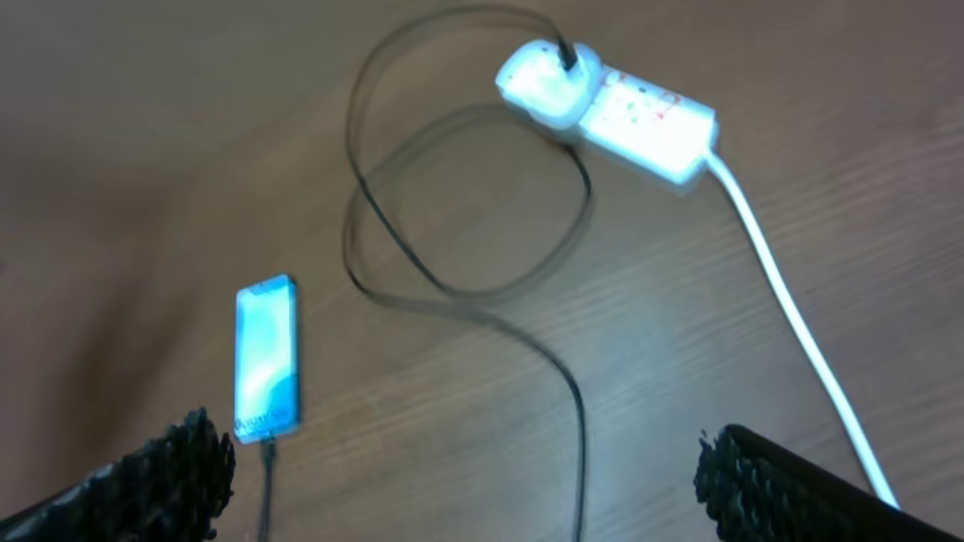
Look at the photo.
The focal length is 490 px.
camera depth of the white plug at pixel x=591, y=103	0.425m
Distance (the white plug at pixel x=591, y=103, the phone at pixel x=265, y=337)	0.390m
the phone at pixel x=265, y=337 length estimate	0.161m
